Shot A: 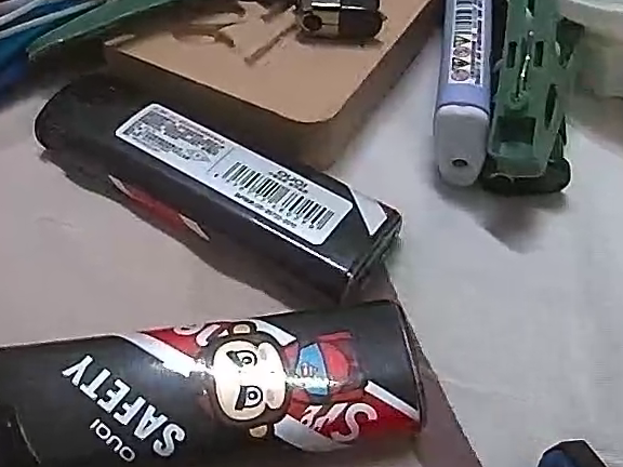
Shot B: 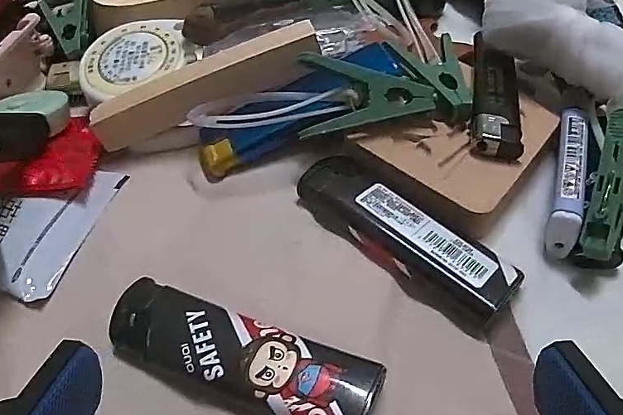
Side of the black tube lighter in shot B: right.
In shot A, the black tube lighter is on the left.
